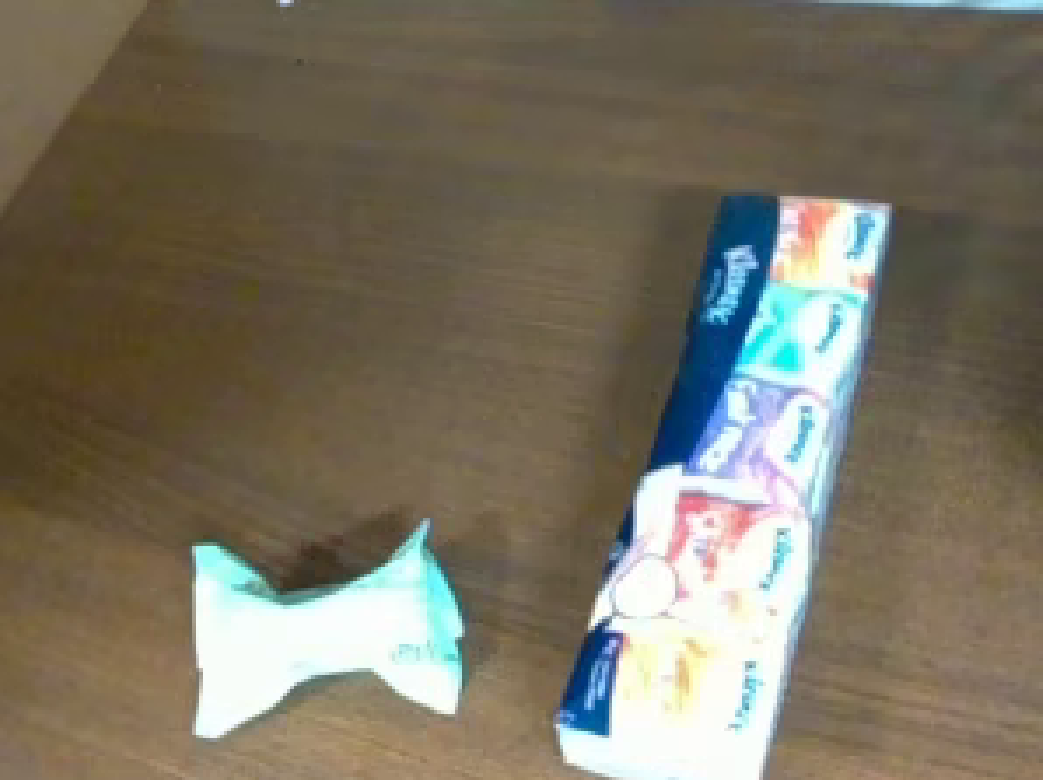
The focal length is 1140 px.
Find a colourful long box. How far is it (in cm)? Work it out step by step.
Location: (708, 575)
Edges: (651, 466), (822, 515)
Size in pixels = √((822 − 651)² + (515 − 466)²) = 178 px
True size ≈ 6.7 cm
Depth = focal length × true size / size in pixels = 1140 × 6.7 / 178 = 42.9 cm
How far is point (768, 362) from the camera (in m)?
0.46
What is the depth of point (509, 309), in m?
0.59
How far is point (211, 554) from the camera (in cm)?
50.6
